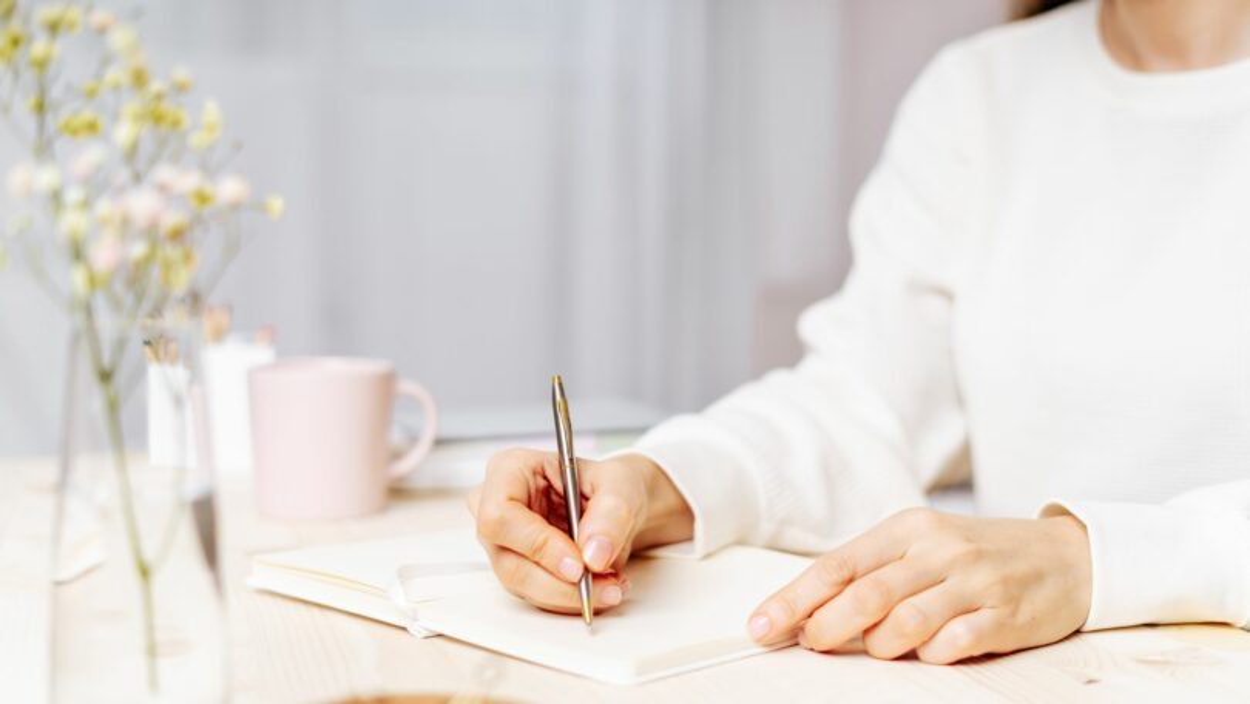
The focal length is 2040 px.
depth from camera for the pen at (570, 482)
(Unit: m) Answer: roughly 1.038 meters
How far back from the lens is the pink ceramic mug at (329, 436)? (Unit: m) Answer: roughly 1.292 meters
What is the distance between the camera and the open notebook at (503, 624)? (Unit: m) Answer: roughly 0.976 meters
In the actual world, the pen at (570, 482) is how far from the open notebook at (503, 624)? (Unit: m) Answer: roughly 0.094 meters
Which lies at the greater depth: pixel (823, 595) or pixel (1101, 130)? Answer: pixel (1101, 130)
